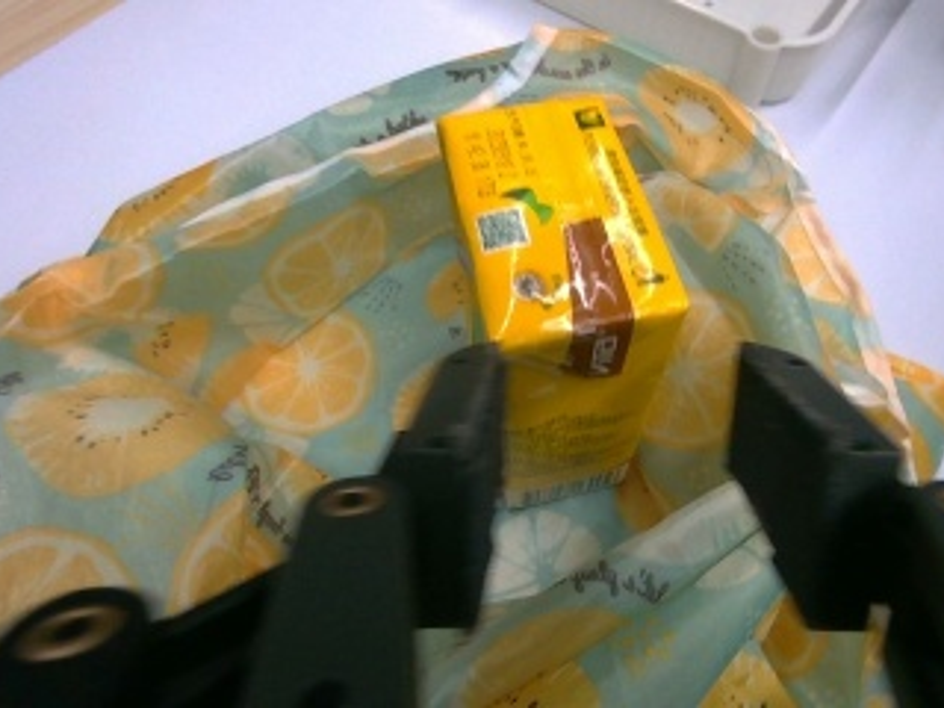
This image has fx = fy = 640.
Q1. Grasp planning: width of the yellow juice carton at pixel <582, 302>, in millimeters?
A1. 39 mm.

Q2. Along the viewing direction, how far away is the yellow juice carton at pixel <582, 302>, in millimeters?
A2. 122 mm.

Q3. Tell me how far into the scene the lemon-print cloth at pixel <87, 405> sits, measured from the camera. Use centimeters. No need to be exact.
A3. 16 cm.

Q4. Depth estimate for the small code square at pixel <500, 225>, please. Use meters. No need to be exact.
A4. 0.13 m.

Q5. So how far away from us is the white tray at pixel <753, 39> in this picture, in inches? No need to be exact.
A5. 11 in.

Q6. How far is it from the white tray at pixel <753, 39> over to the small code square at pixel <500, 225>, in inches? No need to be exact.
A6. 8 in.

